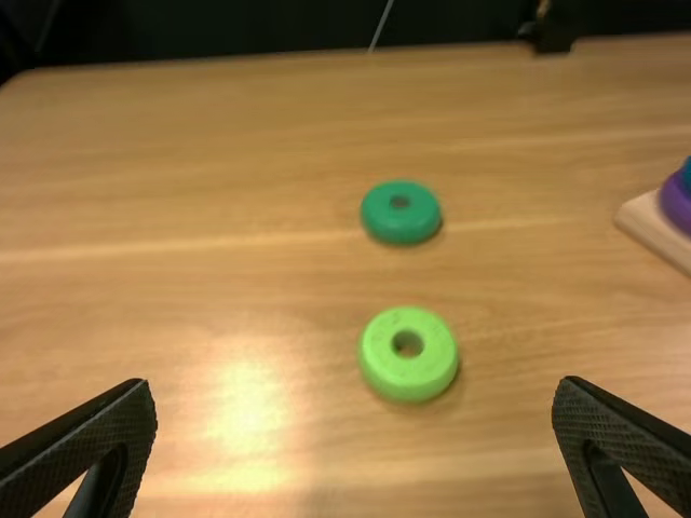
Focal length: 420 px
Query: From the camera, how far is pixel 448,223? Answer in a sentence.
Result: Pixel 448,223 is at a depth of 31.4 centimeters.
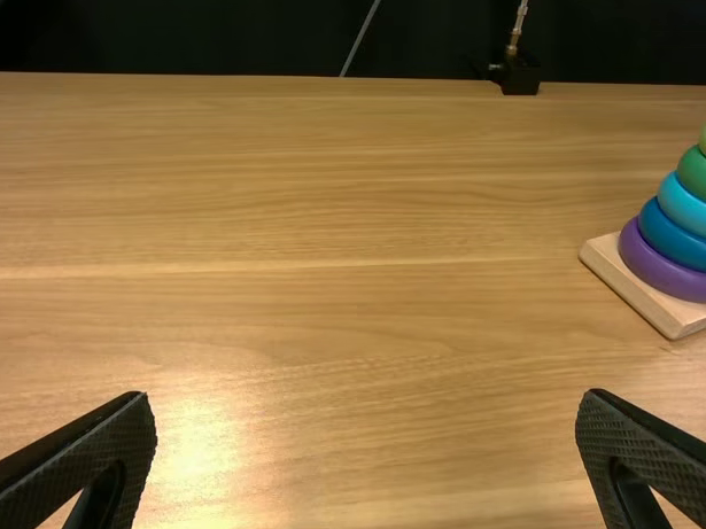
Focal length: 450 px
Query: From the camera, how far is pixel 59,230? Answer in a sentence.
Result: Pixel 59,230 is at a depth of 32.8 centimeters.
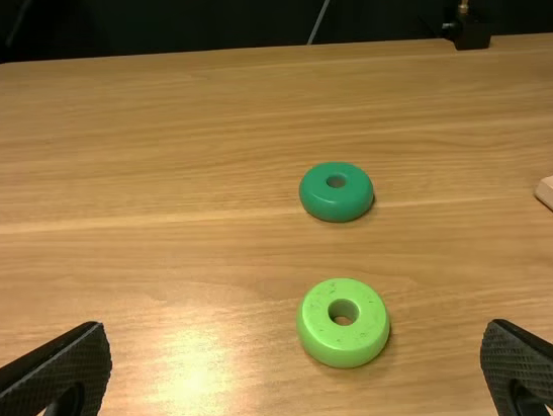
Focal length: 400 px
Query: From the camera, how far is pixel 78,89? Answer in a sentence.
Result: Pixel 78,89 is at a depth of 50.5 centimeters.
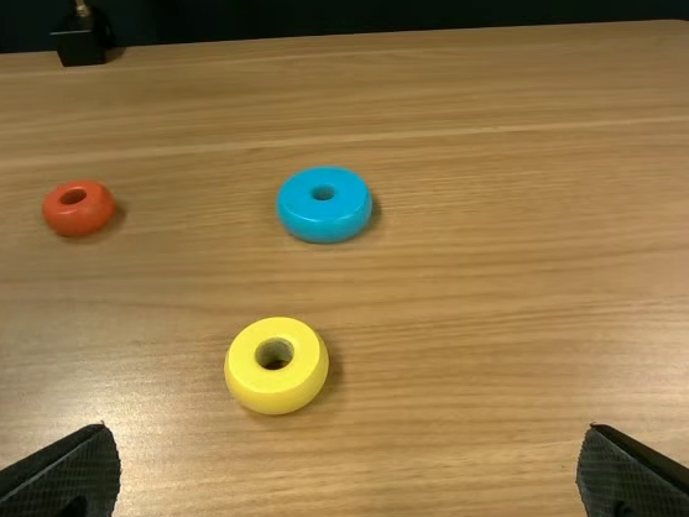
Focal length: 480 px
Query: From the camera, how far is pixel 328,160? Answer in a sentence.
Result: Pixel 328,160 is at a depth of 37.9 centimeters.
